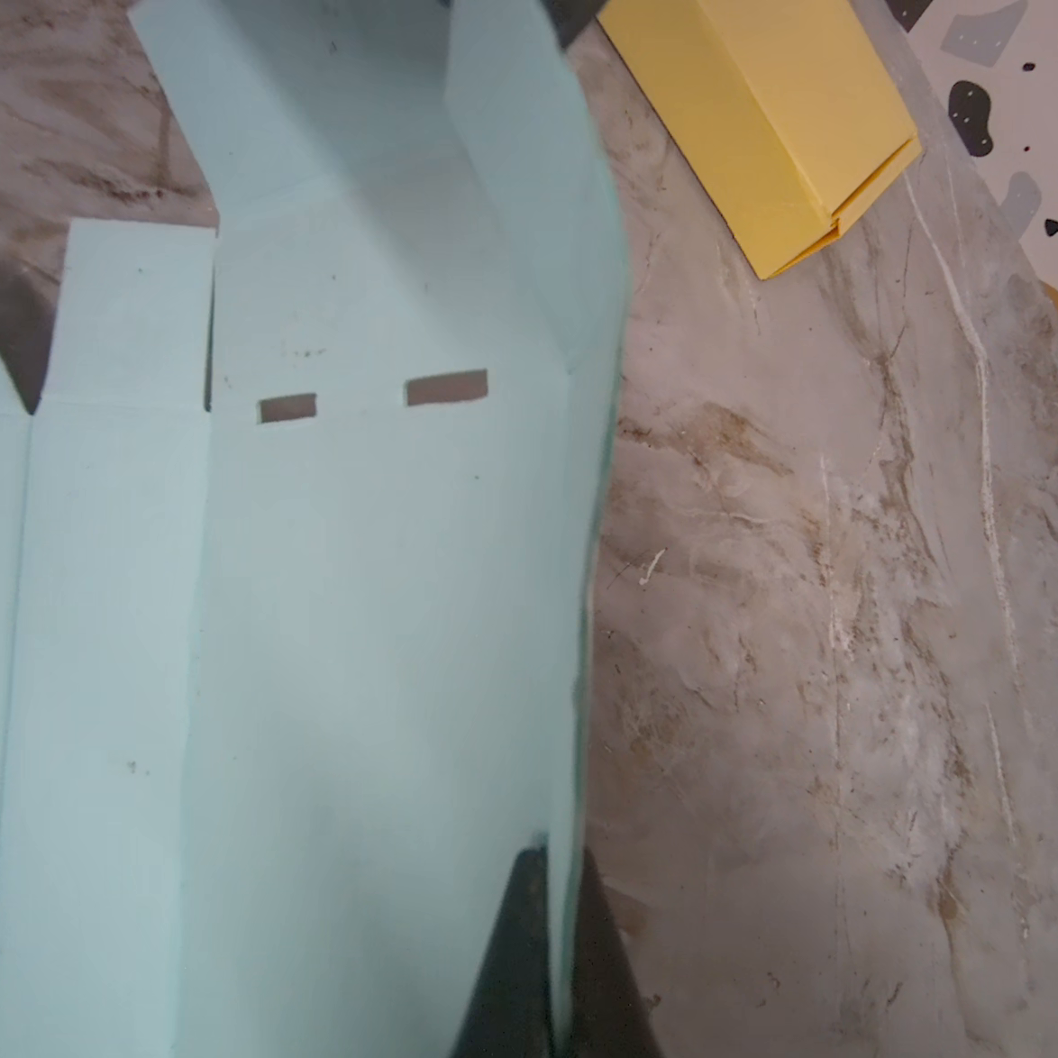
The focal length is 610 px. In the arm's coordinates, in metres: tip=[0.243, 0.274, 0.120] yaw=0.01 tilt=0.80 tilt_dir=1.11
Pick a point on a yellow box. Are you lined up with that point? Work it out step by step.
Yellow box: pixel (763, 80)
Where the gripper would land if lowered vertically: (404, 783)
Offset right in the image ~ 0.128 m
Offset up in the image ~ 0.259 m
Image right, in the arm's axes = (cos(yaw), sin(yaw)) = (cos(0.01), sin(0.01)) = (1.000, 0.010)
Image up, in the arm's axes = (-sin(yaw), cos(yaw)) = (-0.010, 1.000)
Move = offset right * image right + offset up * image up = 0.128 * (1.000, 0.010) + 0.259 * (-0.010, 1.000) = (0.125, 0.260) m
Goal = tip + move = (0.243, 0.274) + (0.125, 0.260) = (0.368, 0.534) m
Length of the move = sqrt(0.125**2 + 0.260**2) = 0.288 m
Lined up (within 0.02 m)? 0.288 >= 0.02, so no
